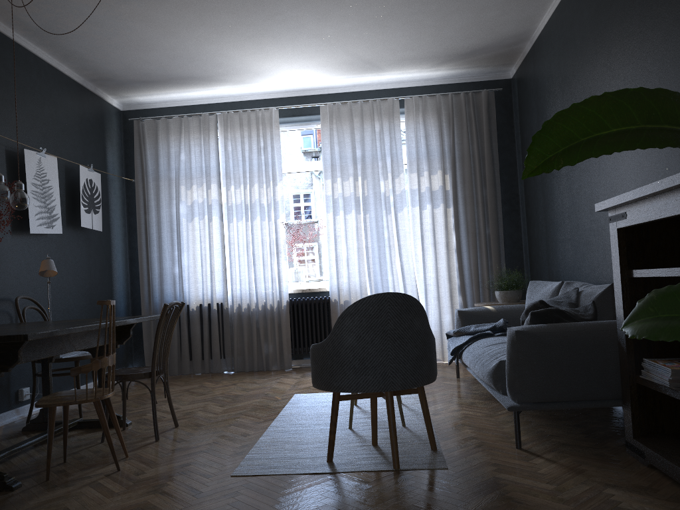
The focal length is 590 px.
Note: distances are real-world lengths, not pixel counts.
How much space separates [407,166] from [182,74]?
2.43m

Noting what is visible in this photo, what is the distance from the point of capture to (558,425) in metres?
3.29

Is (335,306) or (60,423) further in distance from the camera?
(335,306)

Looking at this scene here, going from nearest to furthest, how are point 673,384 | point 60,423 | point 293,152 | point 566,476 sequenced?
point 673,384 → point 566,476 → point 60,423 → point 293,152

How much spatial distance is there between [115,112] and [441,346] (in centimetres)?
432

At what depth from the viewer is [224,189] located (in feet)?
20.6

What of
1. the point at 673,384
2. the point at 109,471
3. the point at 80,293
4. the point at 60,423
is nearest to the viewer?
the point at 673,384

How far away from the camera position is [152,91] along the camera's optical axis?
20.3 ft

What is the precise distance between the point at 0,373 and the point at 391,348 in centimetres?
182

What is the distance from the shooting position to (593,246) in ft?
13.7

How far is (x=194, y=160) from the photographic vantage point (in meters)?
6.37

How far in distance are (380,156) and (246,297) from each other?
6.75ft

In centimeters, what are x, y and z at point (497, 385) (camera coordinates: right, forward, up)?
(84, 315, -65)

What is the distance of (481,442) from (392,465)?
572 millimetres

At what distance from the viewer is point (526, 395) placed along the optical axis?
2.87m

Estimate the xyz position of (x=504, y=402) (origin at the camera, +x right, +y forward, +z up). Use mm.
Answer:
(826, 2959, -695)

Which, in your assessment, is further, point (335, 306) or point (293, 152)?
point (293, 152)

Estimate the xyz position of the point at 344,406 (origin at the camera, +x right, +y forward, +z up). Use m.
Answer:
(0.03, 4.12, -1.00)

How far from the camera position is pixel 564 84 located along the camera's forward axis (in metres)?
4.58

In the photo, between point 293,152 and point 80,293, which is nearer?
point 80,293

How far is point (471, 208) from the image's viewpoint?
19.9 feet

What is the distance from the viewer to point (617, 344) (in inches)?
110

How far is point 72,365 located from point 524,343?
161 inches
